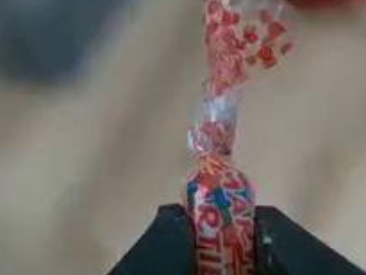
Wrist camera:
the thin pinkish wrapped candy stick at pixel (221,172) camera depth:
11 cm
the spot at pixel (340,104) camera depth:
35 cm
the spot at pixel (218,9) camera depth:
12 cm
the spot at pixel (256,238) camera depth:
9 cm
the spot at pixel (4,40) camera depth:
38 cm
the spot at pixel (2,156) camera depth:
33 cm
